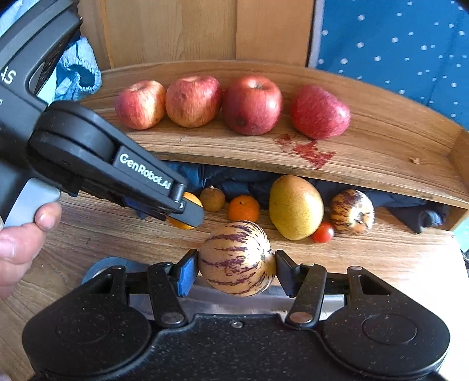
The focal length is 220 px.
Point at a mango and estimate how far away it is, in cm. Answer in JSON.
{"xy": [296, 207], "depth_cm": 19.0}
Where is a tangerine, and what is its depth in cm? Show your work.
Location: (244, 209)
Endpoints: (227, 207), (260, 209)
Apparent size = √((260 − 227)² + (209 − 207)²) = 33 px
True size ≈ 3.4 cm
Distance from the camera = focal length × true size ÷ apparent size = 220 × 3.4 ÷ 33 = 22.7 cm
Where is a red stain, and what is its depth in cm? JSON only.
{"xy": [308, 149], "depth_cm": 22.3}
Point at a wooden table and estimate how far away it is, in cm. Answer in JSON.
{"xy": [117, 234], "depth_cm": 22.5}
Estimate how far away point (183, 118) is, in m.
0.222
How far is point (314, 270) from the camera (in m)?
0.089
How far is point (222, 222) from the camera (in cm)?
24.3
